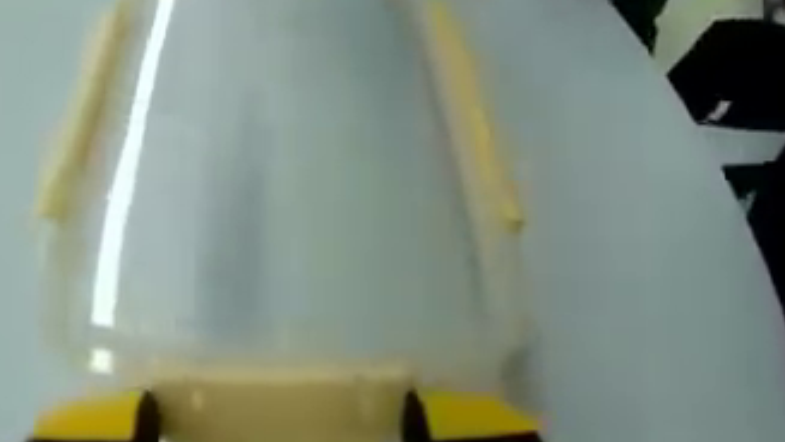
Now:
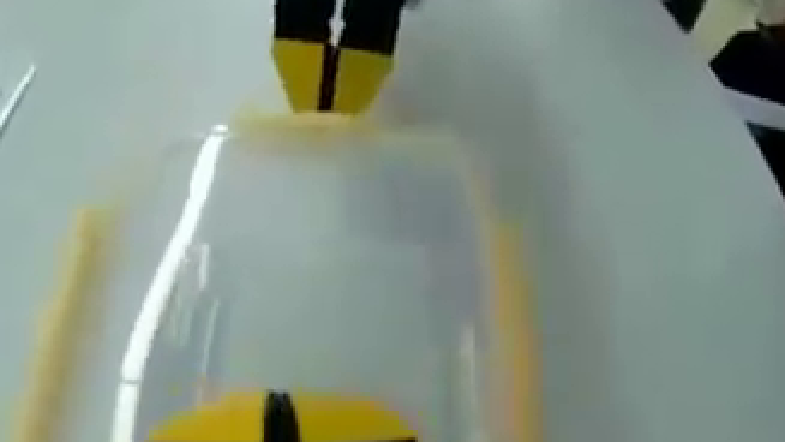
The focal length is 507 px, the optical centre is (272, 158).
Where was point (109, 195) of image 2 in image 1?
[13, 399]
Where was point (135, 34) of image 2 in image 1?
[28, 173]
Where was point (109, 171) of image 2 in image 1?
[10, 369]
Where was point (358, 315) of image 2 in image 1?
out of view
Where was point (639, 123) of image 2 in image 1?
[617, 244]
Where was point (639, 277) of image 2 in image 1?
out of view
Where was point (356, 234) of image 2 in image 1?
out of view
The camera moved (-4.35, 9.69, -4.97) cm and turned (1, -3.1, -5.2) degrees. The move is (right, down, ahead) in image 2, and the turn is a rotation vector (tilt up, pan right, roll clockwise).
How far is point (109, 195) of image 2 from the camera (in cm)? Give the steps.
In image 1: (13, 399)
Lens distortion: too large to triangulate
Depth by eye ≈ 27.4 cm
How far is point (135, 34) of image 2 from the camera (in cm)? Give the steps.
In image 1: (28, 173)
Lens distortion: too large to triangulate
Depth by eye ≈ 37.4 cm
